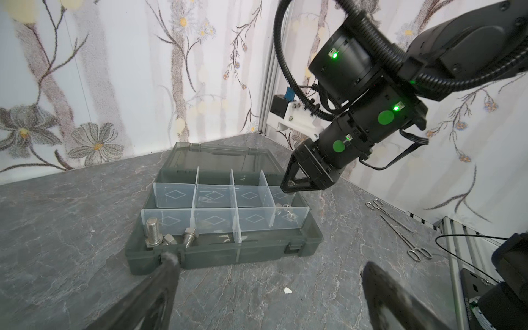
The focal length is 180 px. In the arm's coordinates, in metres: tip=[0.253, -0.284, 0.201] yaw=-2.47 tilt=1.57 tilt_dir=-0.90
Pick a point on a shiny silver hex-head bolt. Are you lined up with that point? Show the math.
Shiny silver hex-head bolt: pixel (191, 233)
Where the gripper would land if lowered vertically: below the picture
Offset right in the picture ≈ -0.094 m
Offset up in the picture ≈ 0.155 m
Picture right, in the arm's axes = (cos(yaw), sin(yaw)) = (cos(-2.47), sin(-2.47)) = (-0.783, -0.622)
Picture up, in the arm's axes = (-sin(yaw), cos(yaw)) = (0.622, -0.783)
Move = offset right × picture right + offset up × picture up = -0.094 × (-0.783, -0.622) + 0.155 × (0.622, -0.783) = (0.170, -0.063) m
Target = tip + move = (0.253, -0.284) + (0.170, -0.063) = (0.423, -0.347) m
Length of the move = √(0.170² + (-0.063)²) = 0.181 m
Lined up (within 0.02 m)? 0.181 ≥ 0.02, so no
